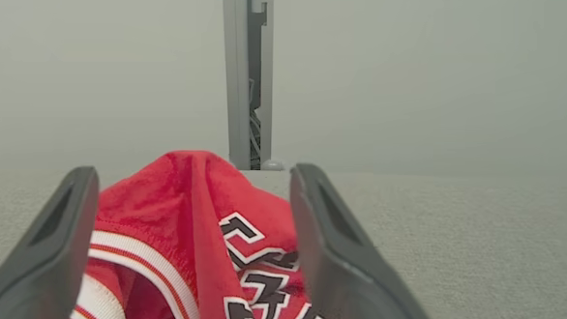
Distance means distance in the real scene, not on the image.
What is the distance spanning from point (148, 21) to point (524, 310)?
61.1 cm

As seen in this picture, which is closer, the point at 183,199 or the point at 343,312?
the point at 343,312

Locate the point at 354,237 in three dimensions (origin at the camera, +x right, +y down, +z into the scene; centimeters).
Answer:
(1.2, 1.4, 9.1)

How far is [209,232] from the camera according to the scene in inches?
8.51

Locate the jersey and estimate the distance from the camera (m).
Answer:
(197, 293), 0.226 m

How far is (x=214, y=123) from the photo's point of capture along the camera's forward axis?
2.585 feet

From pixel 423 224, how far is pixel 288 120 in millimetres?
406

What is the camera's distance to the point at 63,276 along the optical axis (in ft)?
0.26

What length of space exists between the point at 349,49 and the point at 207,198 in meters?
0.56

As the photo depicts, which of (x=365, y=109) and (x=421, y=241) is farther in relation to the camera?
(x=365, y=109)

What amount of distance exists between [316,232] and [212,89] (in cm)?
69.3

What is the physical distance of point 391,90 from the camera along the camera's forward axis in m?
0.76

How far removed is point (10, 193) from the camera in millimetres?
431

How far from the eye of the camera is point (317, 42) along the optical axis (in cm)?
73.1

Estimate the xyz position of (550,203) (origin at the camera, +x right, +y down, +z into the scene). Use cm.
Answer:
(22.4, 3.7, 46.2)

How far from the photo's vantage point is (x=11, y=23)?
720 millimetres

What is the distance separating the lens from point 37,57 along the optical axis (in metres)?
0.74

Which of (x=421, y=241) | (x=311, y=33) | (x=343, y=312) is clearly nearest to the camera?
(x=343, y=312)
